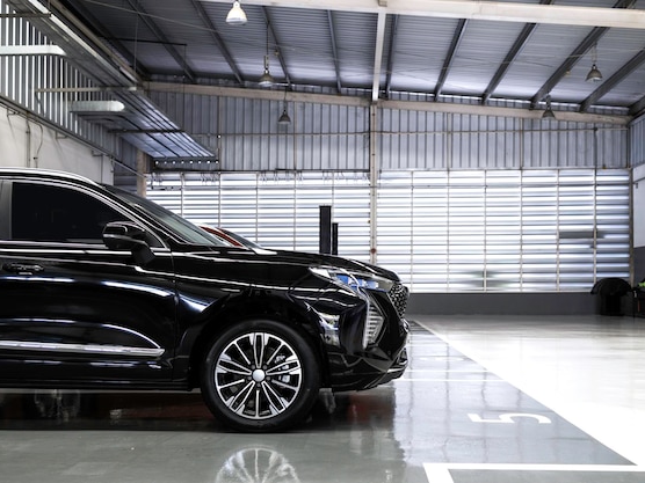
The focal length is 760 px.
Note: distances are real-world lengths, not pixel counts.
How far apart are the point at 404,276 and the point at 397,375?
19.2m

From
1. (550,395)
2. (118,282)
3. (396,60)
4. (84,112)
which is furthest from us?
(396,60)

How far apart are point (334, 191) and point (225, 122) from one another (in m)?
4.17

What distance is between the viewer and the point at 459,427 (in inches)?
194

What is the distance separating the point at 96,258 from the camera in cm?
470

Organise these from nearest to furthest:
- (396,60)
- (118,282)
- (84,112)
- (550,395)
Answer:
(118,282), (550,395), (84,112), (396,60)

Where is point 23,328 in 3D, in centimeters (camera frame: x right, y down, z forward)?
(-182, 53, 464)

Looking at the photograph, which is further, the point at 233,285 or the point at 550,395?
the point at 550,395

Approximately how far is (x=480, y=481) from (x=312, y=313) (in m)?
1.50

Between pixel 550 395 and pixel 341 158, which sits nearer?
pixel 550 395

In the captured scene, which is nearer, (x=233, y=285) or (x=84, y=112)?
(x=233, y=285)

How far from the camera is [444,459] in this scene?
405cm

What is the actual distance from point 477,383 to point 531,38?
1238 centimetres

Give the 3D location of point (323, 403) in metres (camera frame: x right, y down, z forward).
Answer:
(0.00, 1.26, 5.87)

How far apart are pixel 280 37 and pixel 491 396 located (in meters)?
14.3

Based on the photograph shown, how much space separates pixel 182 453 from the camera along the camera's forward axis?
13.5 ft

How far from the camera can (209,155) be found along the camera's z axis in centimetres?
2292

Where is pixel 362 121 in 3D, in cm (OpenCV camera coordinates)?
(128, -386, 2423)

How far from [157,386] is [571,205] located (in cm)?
2127

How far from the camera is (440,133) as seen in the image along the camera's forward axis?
24200mm

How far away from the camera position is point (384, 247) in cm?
2394

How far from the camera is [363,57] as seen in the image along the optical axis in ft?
65.9

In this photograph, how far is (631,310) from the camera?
23106 millimetres
